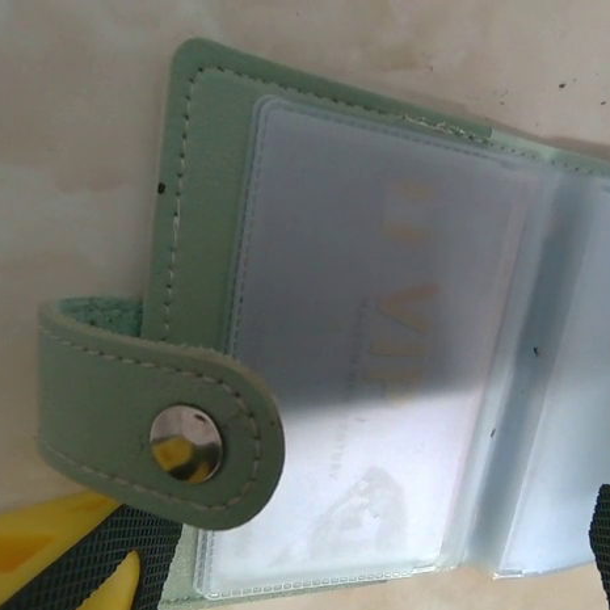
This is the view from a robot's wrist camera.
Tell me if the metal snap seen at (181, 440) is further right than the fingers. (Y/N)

N

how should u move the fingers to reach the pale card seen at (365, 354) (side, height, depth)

The pale card seen at (365, 354) is 0.4 centimeters to the left, 2.0 centimeters up and 2.1 centimeters forward.

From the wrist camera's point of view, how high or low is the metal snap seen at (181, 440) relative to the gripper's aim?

Move 3.2 centimeters up.

